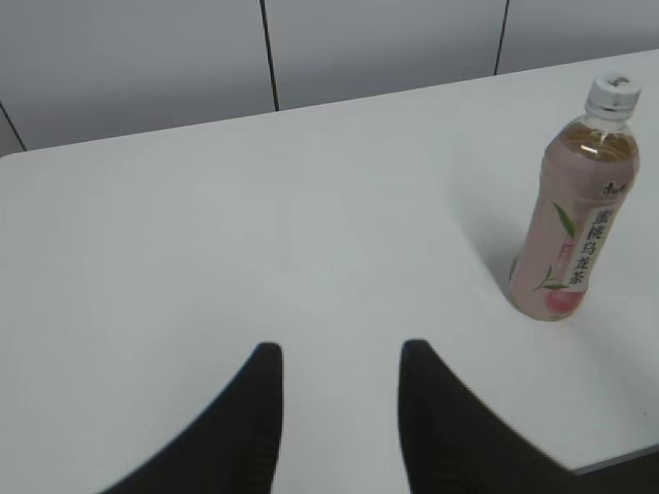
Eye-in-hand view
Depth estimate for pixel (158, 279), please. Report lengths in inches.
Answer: 16in.
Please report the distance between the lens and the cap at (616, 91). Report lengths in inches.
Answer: 11in.
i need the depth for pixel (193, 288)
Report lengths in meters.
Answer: 0.40m.
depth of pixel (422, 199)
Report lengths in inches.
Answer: 18in.
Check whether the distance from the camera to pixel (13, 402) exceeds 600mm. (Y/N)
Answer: N.
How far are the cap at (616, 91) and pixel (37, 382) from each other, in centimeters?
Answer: 40cm.
